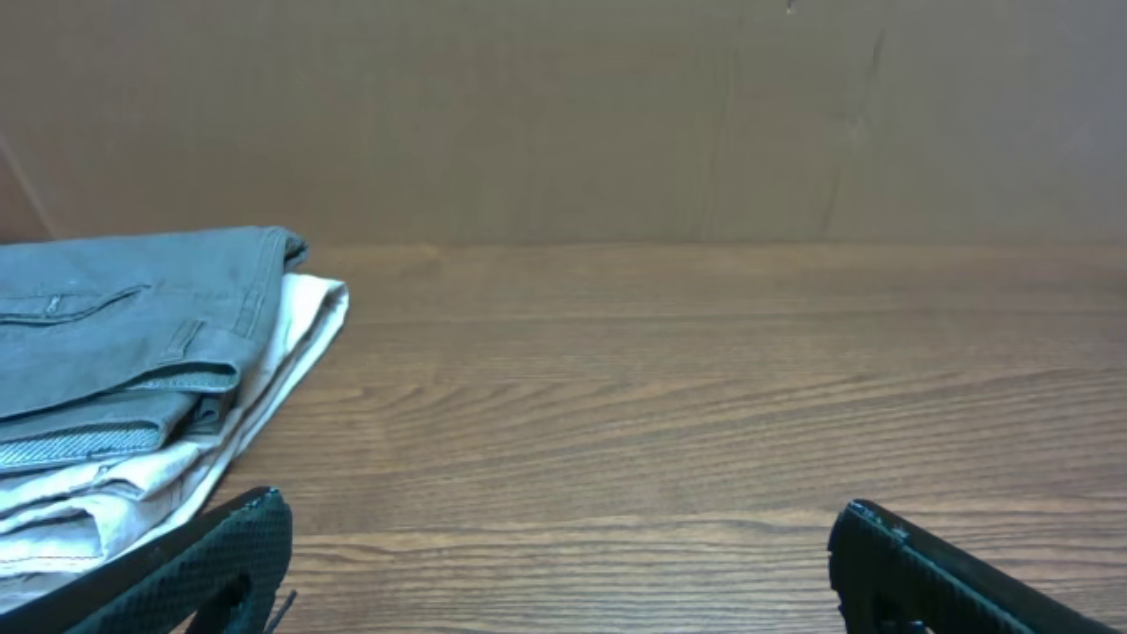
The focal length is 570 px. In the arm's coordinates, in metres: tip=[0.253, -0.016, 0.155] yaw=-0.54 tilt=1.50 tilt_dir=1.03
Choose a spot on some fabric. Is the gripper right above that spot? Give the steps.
Fabric: at (138, 314)
Going straight down, the gripper lands: below the image
Offset right in the image ≈ -0.237 m
Offset up in the image ≈ 0.211 m
Image right, in the arm's axes = (cos(yaw), sin(yaw)) = (cos(-0.54), sin(-0.54)) = (0.858, -0.514)
Image up, in the arm's axes = (-sin(yaw), cos(yaw)) = (0.514, 0.858)
Move = offset right × image right + offset up × image up = -0.237 × (0.858, -0.514) + 0.211 × (0.514, 0.858) = (-0.095, 0.303) m
Target = tip + move = (0.253, -0.016) + (-0.095, 0.303) = (0.158, 0.287) m
Distance to move = √((-0.095)² + 0.303²) = 0.318 m
Lined up (within 0.02 m)? 0.318 ≥ 0.02, so no
